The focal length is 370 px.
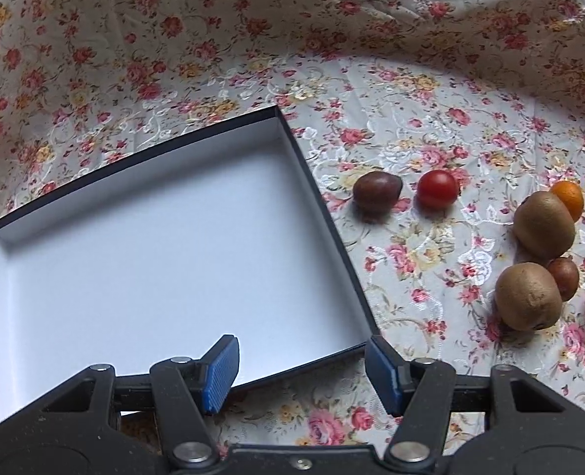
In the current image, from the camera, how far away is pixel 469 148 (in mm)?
331

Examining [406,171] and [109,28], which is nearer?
[406,171]

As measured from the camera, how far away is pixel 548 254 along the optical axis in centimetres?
25.3

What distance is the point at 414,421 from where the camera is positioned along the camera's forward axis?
0.067 metres

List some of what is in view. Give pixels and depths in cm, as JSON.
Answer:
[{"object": "shallow dark-sided box", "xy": [161, 251], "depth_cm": 29.6}, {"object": "floral cloth", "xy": [398, 108], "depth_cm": 36.3}]

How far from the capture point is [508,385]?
0.076 meters

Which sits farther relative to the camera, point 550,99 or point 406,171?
point 550,99

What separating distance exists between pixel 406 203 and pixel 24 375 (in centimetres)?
37.7

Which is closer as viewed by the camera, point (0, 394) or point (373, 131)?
point (0, 394)

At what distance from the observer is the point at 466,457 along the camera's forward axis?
0.052 m

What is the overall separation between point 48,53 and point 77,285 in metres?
0.300

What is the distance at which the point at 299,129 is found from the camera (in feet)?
1.171

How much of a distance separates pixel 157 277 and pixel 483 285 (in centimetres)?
26.2

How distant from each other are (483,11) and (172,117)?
0.378m

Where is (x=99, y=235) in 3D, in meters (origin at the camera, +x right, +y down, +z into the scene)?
(-0.179, -0.004, 0.310)

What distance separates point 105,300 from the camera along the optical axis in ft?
0.915

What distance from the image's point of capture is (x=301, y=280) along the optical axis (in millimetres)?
275

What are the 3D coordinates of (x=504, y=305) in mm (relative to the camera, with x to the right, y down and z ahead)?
(153, 48, 232)
